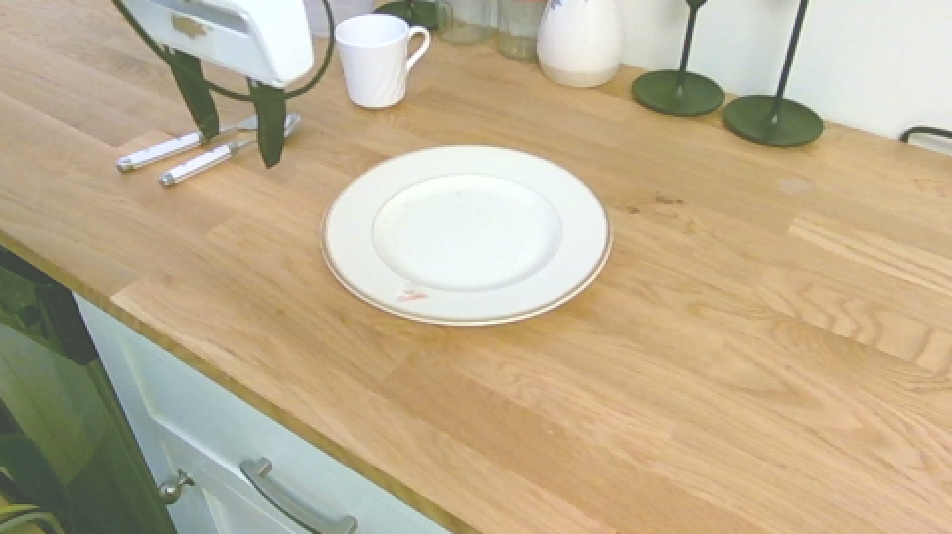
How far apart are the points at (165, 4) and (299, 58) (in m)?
0.135
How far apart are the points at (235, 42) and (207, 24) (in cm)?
3.3
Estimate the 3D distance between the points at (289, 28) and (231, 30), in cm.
5.0
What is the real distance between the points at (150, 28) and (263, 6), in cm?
16.7
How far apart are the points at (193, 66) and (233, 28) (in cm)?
11.6
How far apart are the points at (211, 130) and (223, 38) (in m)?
0.143
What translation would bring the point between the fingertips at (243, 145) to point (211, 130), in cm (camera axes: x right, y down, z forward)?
-3.4, -1.7, 1.5
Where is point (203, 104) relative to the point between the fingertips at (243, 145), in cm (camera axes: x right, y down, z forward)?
-3.6, -3.8, -0.3
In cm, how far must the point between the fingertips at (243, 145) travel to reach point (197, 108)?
5.3
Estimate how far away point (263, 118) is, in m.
0.660
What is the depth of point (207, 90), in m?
0.722
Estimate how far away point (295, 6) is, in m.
0.594
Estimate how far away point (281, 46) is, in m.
0.593
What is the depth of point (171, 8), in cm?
64.4
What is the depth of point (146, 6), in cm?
66.7
